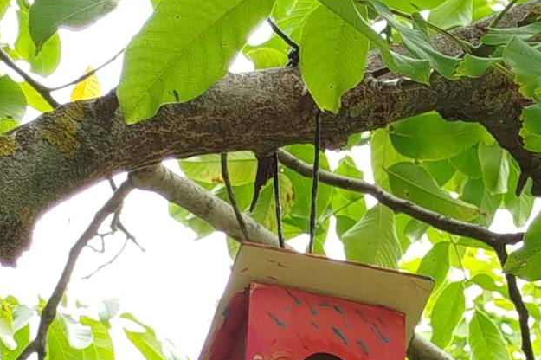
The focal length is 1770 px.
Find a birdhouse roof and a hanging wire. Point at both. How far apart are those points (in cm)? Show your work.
Birdhouse roof: at (310, 281), depth ≈ 104.3 cm
Hanging wire: at (315, 182), depth ≈ 101.4 cm
Gap in the image plane ≈ 5.8 cm
Depth gap = 104.3 - 101.4 = 2.9 cm
Total distance = √(gap in the image plane² + depth gap²) = √(5.8² + 2.9²) = 6.5 cm
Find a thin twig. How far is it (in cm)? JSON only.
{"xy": [404, 205], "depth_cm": 118.0}
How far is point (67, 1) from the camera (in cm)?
78.2
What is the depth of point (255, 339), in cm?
101.8
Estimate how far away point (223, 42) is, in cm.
88.5
